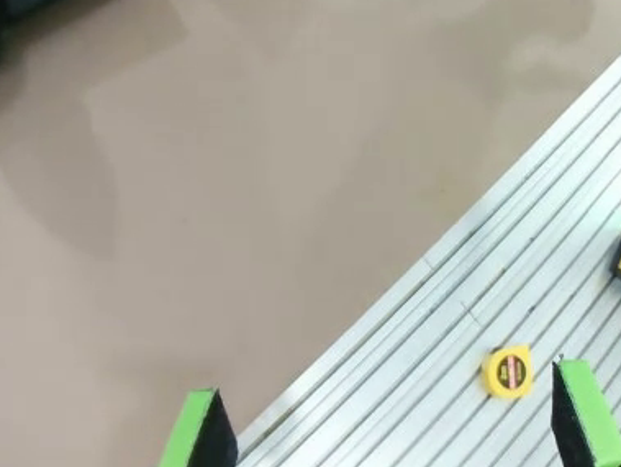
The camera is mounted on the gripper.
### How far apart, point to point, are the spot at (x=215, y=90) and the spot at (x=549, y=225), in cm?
45.3

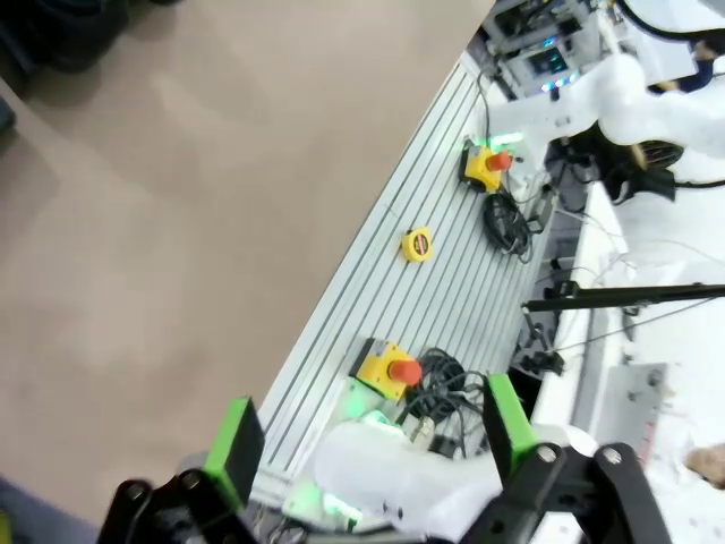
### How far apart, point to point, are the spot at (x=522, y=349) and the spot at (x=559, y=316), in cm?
12.5

